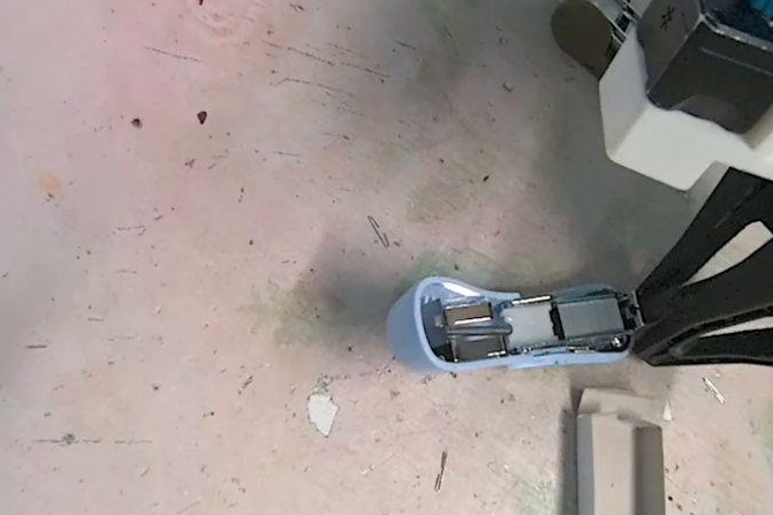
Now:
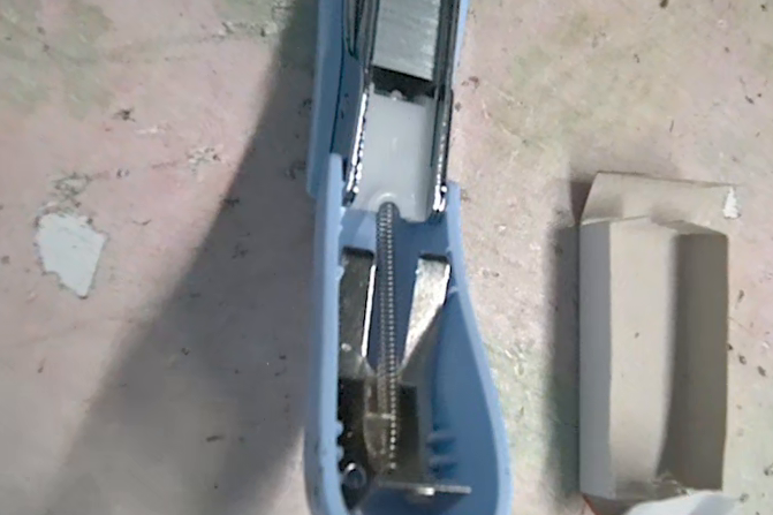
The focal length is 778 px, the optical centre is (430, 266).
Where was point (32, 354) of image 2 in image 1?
[303, 461]
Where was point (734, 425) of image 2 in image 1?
out of view
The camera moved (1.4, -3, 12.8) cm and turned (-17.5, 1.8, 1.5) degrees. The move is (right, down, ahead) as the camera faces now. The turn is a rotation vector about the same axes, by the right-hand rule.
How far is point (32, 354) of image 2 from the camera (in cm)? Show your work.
Same point in image 1: (303, 461)
Lens distortion: small, but non-square pixels can throw off triangulation
Depth by eye ≈ 11.9 cm
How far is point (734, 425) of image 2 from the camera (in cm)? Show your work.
Same point in image 1: out of view, so can't triangulate
Depth by eye ≈ 17.6 cm
